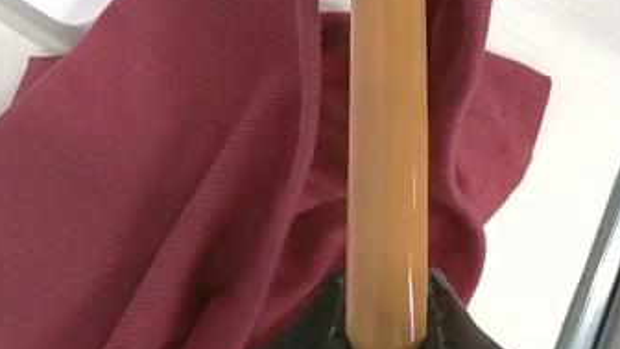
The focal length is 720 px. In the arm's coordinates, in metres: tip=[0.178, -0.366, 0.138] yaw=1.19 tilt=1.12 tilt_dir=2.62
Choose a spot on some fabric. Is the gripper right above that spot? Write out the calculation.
Fabric: pixel (141, 222)
Spot straight below the gripper: (303, 320)
Error right in the picture ~ -0.056 m
Error up in the picture ~ 0.025 m
Picture right, in the arm's axes = (cos(yaw), sin(yaw)) = (cos(1.19), sin(1.19)) = (0.372, 0.928)
Picture up, in the arm's axes = (-sin(yaw), cos(yaw)) = (-0.928, 0.372)
Move = error right * picture right + error up * picture up = -0.056 * (0.372, 0.928) + 0.025 * (-0.928, 0.372) = (-0.044, -0.043) m
Target = tip + move = (0.178, -0.366) + (-0.044, -0.043) = (0.134, -0.409) m
Distance to move = sqrt((-0.044)**2 + (-0.043)**2) = 0.062 m
Lined up (within 0.02 m)? 0.062 >= 0.02, so no
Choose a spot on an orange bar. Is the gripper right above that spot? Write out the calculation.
Orange bar: pixel (386, 102)
Spot straight below the gripper: (303, 320)
Error right in the picture ~ -0.012 m, ignoring height (the point only appears right of the landing spot because of the viewpoint)
Error up in the picture ~ 0.022 m
Picture right, in the arm's axes = (cos(yaw), sin(yaw)) = (cos(1.19), sin(1.19)) = (0.372, 0.928)
Picture up, in the arm's axes = (-sin(yaw), cos(yaw)) = (-0.928, 0.372)
Move = error right * picture right + error up * picture up = -0.012 * (0.372, 0.928) + 0.022 * (-0.928, 0.372) = (-0.025, -0.003) m
Target = tip + move = (0.178, -0.366) + (-0.025, -0.003) = (0.153, -0.369) m
Distance to move = sqrt((-0.025)**2 + (-0.003)**2) = 0.025 m
Lined up (within 0.02 m)? 0.025 >= 0.02, so no
